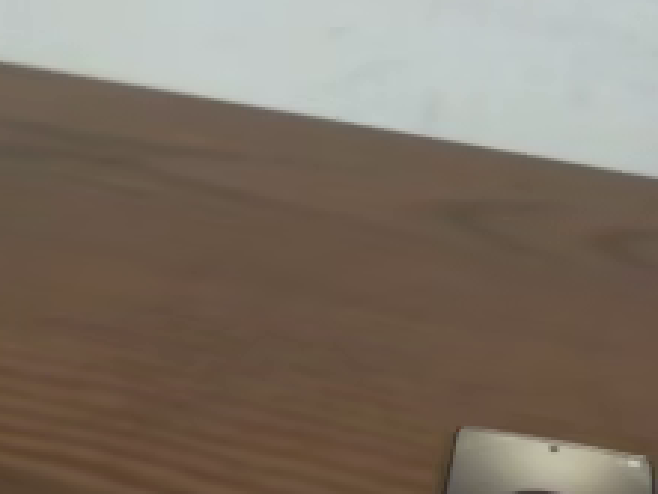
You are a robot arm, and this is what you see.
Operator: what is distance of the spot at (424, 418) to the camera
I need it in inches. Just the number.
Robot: 14.9
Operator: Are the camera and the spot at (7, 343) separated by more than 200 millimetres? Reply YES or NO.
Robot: YES.
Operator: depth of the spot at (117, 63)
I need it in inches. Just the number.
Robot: 25.3
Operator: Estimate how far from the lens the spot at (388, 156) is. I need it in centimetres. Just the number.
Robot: 58.8
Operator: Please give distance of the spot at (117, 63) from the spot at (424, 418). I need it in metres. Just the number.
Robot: 0.364
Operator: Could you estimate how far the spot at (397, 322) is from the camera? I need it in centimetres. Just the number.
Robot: 43.6
